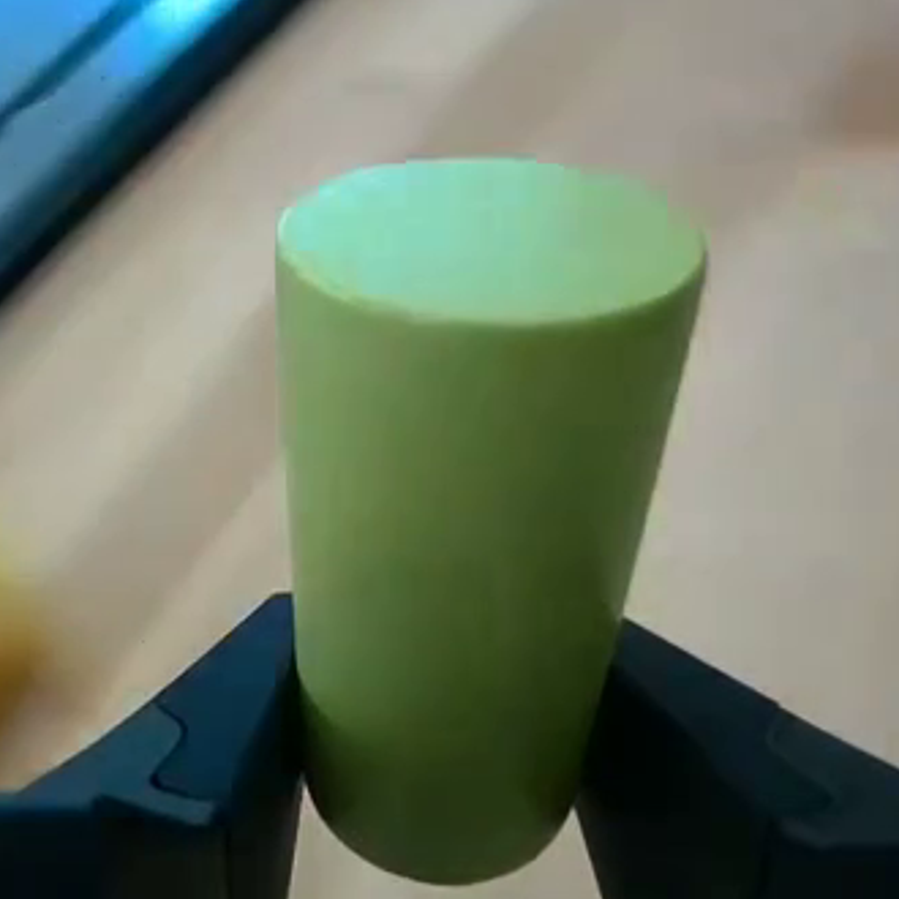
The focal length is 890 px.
Along the camera's viewing axis, the green cylinder near (486, 276) is 5.8 cm out.
To grasp the green cylinder near (486, 276), the gripper must open about 2.7 cm.
In the real world, the longest dimension of the green cylinder near (486, 276) is about 6.7 cm.
